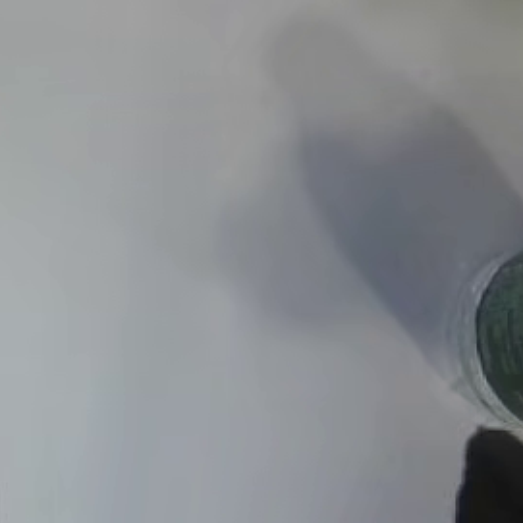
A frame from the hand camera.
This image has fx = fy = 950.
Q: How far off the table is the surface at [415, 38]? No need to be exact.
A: 0cm
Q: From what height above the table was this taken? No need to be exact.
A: 29cm
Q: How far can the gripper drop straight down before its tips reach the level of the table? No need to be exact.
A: 17cm
